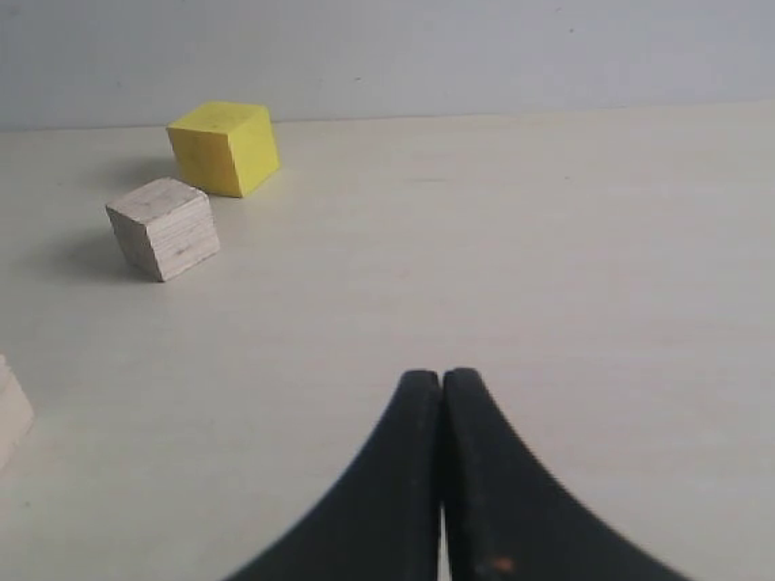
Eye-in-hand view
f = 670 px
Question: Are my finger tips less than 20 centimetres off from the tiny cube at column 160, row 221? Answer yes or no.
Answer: No.

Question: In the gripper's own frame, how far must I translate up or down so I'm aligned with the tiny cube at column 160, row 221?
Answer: 7.9 centimetres down.

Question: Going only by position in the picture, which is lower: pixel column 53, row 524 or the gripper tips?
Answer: Pixel column 53, row 524.

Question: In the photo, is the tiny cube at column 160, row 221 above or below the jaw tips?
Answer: Above.

